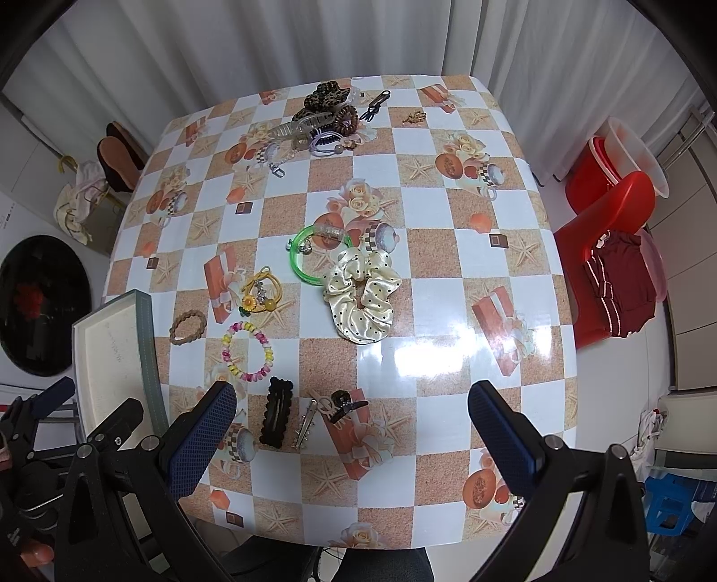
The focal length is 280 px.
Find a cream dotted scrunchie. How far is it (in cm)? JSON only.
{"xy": [369, 324], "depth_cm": 28.8}
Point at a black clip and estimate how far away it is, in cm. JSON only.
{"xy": [374, 105], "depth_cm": 39.1}
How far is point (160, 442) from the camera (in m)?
0.065
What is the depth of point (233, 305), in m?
0.325
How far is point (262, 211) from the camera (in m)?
0.356
